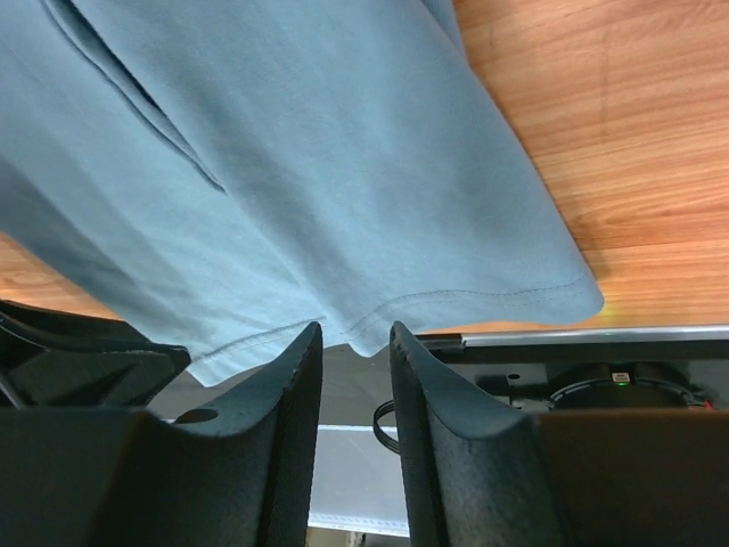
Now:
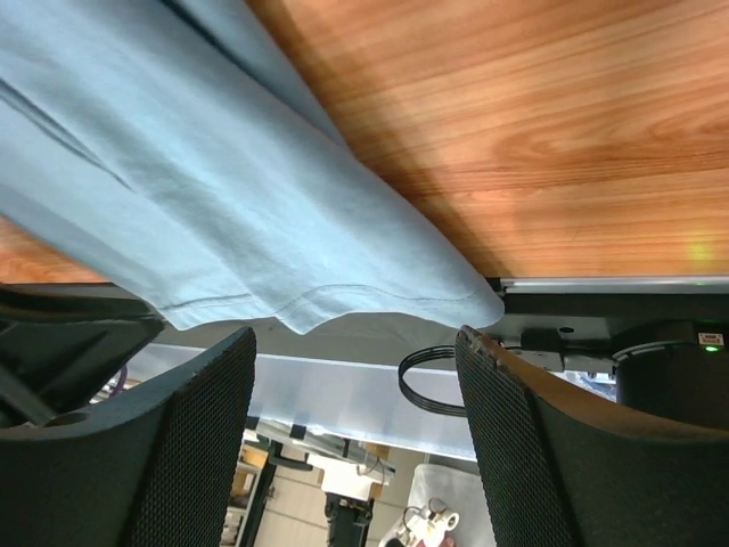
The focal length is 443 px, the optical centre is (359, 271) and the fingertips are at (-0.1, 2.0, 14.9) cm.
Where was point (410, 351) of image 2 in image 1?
[378, 404]
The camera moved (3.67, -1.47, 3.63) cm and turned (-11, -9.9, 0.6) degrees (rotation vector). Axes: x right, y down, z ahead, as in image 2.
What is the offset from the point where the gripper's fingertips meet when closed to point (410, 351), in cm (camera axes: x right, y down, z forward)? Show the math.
In image 1: (378, 404)
Lens distortion: small
With the camera's turn undone = (378, 404) rotated by (11, 9.9, -0.6) degrees = (455, 316)
Disparity in x = 455 - 410 = 45 px
Pixels from centre = 455 - 359 = 96 px
Depth = (focal length * move right - pixels from centre * move ahead) / disparity = (443 * 3.67 - 96 * 3.63) / 45 = (1625.81 - 348.48) / 45 = 1277.33 / 45 = 28.4 cm
Right of the camera = (x - centre x) * depth / focal length = (410 - 359) * 28.4 / 443 = 3.3 cm
Down from the camera = (y - centre y) * depth / focal length = (351 - 271) * 28.4 / 443 = 5.1 cm
From the fingertips = (right, down, depth) - fingertips = (3.3, 5.1, 28.4) - (-0.1, 2.0, 14.9) = (3.4, 3.1, 13.5) cm
Is that point where the fingertips would close? no
